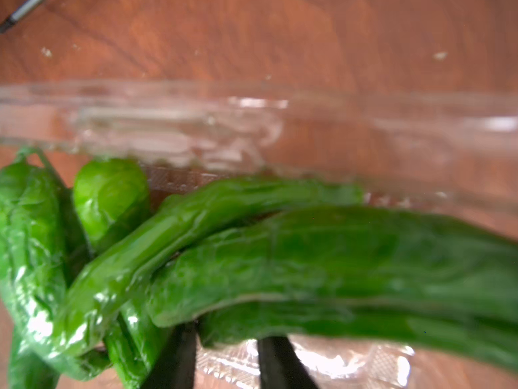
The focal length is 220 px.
In this photo, the way the pepper at (28, 238) must go, left or right, to reach the container at (456, 155) is right.
In image terms, the vertical direction the container at (456, 155) must move to reach the pepper at (28, 238) is down.
